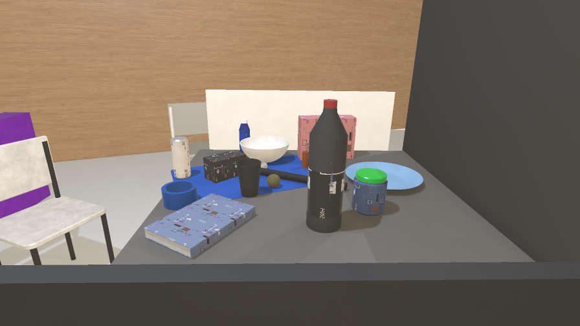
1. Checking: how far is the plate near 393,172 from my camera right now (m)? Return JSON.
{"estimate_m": 1.150}
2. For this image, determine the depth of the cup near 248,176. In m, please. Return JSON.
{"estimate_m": 0.921}
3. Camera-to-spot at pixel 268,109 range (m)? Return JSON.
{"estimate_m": 1.587}
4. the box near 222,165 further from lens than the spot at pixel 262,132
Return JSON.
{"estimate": false}
